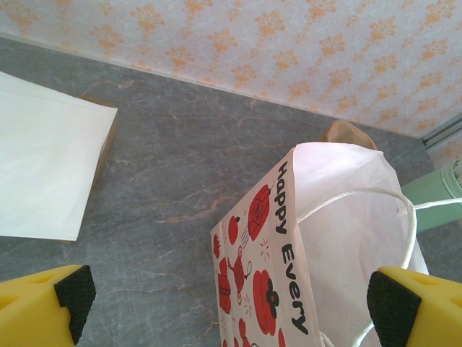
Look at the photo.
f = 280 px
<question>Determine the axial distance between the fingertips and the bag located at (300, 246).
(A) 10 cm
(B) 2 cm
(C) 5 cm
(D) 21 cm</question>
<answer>A</answer>
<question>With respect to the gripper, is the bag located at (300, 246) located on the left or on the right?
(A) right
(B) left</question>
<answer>A</answer>
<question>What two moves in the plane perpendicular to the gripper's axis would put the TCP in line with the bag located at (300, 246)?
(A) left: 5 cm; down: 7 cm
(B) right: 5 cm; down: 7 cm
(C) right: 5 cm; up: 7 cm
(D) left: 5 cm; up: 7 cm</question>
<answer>B</answer>
